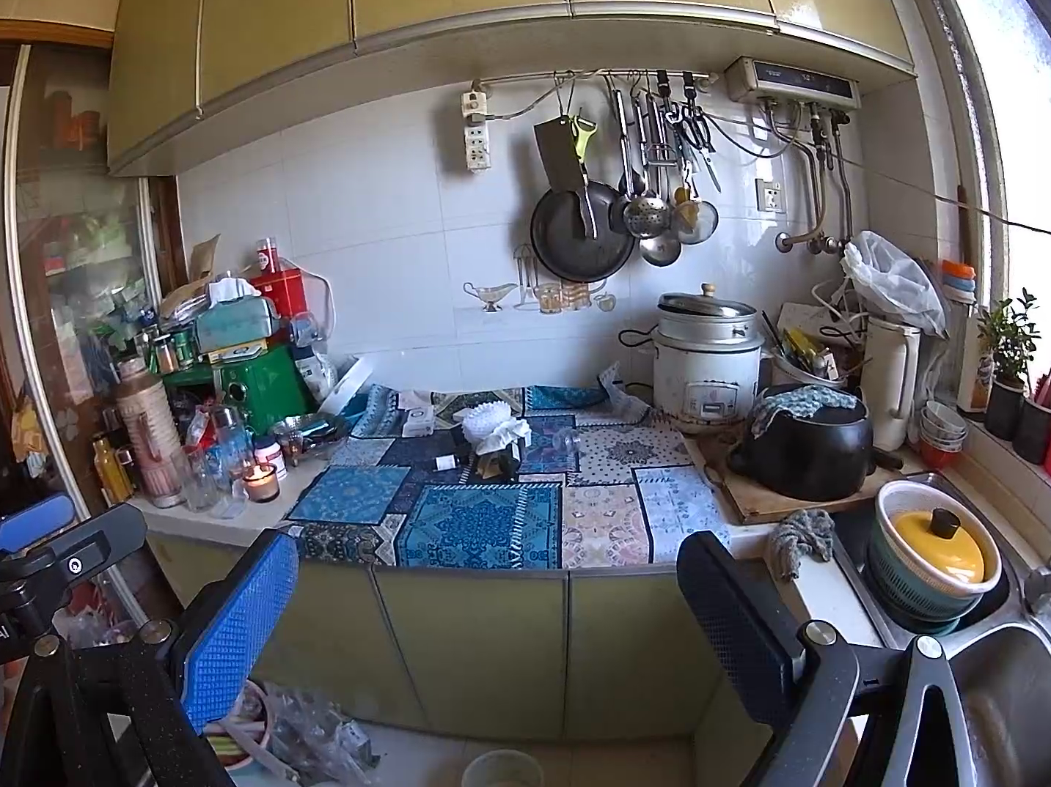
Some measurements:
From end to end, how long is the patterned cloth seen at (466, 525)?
9.8 in.
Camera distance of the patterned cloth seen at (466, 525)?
27.8 in.
